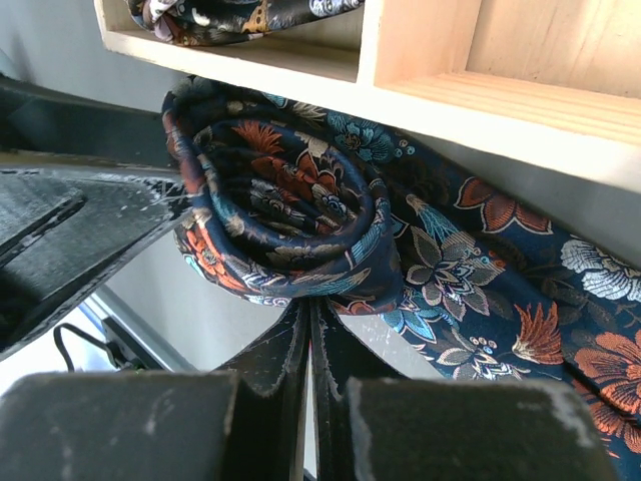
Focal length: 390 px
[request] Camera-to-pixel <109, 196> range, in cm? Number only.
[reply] 12.0
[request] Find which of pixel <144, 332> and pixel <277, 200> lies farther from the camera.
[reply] pixel <144, 332>
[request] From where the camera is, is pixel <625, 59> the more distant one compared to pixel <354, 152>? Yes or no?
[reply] no
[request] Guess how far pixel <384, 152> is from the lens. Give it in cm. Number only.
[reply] 13.2
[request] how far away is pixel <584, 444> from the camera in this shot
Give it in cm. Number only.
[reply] 3.0
